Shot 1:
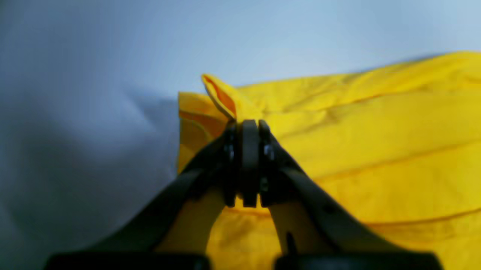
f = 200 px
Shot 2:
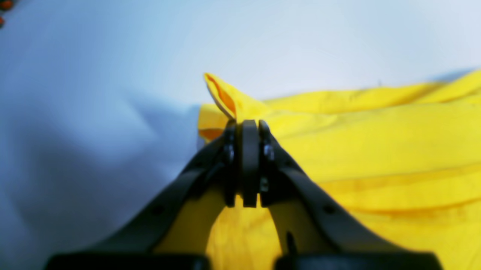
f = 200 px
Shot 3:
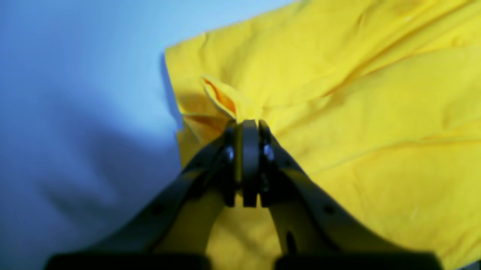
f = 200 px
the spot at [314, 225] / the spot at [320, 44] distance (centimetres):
14.5
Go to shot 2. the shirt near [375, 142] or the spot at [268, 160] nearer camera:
spot at [268, 160]
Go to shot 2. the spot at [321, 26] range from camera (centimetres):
21.4
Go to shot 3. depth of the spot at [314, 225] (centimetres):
5.8
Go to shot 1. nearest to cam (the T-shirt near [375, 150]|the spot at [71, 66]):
T-shirt near [375, 150]
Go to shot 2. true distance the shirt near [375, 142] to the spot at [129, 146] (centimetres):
24.6
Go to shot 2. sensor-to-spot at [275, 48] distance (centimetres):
21.7
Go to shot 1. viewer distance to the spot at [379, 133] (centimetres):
17.9
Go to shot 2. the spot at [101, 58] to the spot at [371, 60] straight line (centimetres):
30.6
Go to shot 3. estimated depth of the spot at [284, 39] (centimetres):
15.9
